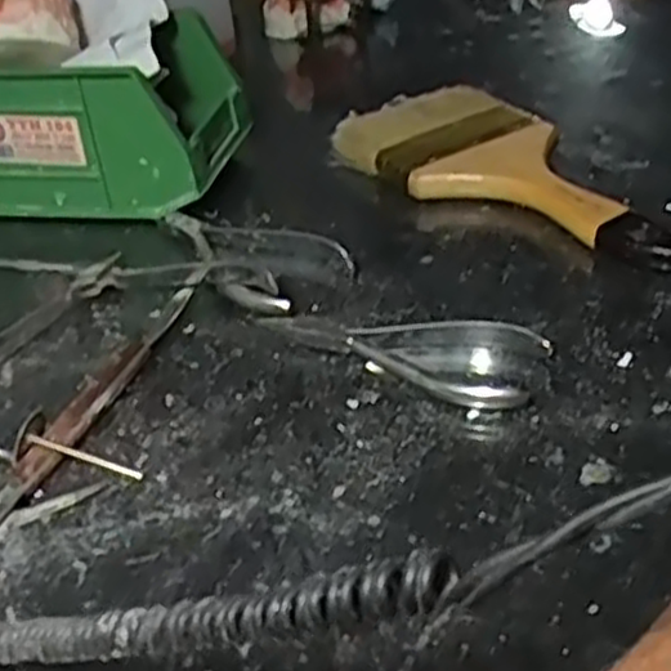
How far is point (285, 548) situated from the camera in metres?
0.313

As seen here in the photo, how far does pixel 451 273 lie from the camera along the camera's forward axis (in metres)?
0.446

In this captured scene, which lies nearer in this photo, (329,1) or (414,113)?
(414,113)

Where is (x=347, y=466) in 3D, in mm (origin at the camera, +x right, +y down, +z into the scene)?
(4, 48, 341)

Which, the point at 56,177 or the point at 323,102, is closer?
the point at 56,177

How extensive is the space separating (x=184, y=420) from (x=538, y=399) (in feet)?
0.455

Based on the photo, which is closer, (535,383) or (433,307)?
(535,383)

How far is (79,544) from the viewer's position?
32.2 centimetres

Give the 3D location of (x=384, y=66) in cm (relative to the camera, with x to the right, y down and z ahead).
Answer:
(4.1, -22.4, 77.7)

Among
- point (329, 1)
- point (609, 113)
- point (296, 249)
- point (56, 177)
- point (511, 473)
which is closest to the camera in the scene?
point (511, 473)

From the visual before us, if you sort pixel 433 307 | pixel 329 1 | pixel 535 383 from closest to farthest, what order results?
pixel 535 383 < pixel 433 307 < pixel 329 1

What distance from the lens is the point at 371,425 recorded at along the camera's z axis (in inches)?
14.09

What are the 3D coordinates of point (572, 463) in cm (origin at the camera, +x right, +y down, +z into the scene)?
(8.5, 4.6, 33.3)

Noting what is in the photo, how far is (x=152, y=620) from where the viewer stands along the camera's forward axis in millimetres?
216

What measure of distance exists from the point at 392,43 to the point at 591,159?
0.312 meters

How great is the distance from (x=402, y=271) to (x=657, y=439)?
0.156 meters

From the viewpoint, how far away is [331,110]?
0.789 m

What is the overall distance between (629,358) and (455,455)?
0.281ft

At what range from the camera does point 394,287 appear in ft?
1.437

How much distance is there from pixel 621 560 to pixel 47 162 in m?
0.373

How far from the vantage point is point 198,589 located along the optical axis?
0.990 feet

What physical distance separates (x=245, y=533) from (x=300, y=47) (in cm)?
54.0

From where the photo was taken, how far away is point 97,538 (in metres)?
0.324
